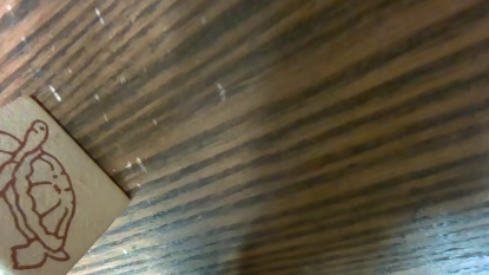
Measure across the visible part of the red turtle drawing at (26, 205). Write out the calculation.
True size ≈ 2.6 cm
Endpoints: (5, 132), (43, 264)
Size in pixels = √((43 - 5)² + (264 - 132)²) = 137 px
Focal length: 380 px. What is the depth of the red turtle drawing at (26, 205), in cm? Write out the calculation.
Distance = focal length × true size / size in pixels = 380 × 2.6 / 137 = 7.2 cm
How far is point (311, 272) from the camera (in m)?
0.082
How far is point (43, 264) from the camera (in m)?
0.067
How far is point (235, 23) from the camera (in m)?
0.058
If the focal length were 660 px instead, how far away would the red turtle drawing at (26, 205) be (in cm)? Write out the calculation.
Distance = focal length × true size / size in pixels = 660 × 2.6 / 137 = 12.5 cm
